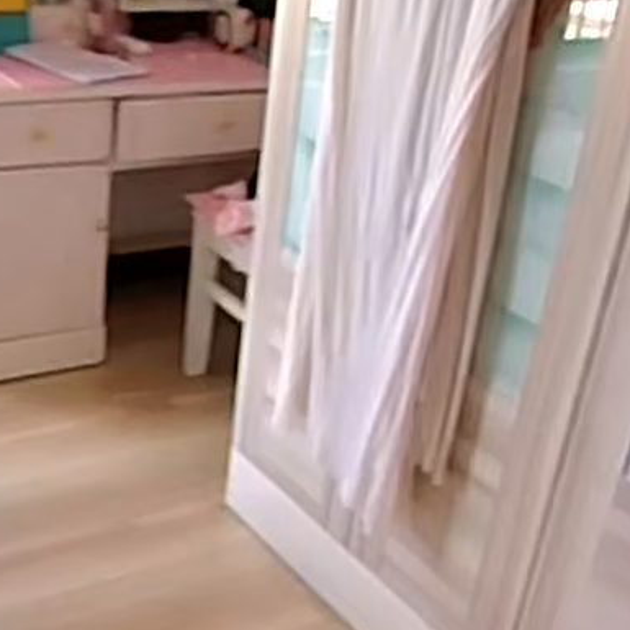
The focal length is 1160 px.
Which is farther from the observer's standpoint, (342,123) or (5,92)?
(5,92)

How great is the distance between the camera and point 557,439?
1.668m

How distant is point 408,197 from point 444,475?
44.8cm

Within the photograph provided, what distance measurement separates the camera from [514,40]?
1570mm

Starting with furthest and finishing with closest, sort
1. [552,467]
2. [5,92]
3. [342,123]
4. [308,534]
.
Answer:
[5,92]
[308,534]
[342,123]
[552,467]

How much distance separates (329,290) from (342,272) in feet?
0.150

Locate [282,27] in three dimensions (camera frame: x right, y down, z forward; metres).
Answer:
(-0.059, -0.503, 2.101)

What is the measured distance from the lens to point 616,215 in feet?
4.991

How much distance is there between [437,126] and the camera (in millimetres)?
1690

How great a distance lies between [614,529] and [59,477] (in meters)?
1.532

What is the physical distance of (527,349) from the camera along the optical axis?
5.528 ft

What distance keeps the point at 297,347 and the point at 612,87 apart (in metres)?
0.764

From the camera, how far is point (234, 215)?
2.783 metres

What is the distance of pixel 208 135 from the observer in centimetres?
291.2

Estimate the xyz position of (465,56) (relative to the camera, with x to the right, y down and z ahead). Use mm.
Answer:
(202, -346, 1620)

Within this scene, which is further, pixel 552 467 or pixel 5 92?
pixel 5 92

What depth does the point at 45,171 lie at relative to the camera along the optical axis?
281.3 centimetres

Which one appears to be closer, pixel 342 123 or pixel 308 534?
pixel 342 123

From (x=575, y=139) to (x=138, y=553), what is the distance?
147.6cm

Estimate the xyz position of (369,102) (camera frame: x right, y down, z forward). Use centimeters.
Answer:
(8.1, -31.9, 180.3)

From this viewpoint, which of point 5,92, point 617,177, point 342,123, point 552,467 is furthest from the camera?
point 5,92

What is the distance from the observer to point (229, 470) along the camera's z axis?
2.502 meters

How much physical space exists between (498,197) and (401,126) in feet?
0.639
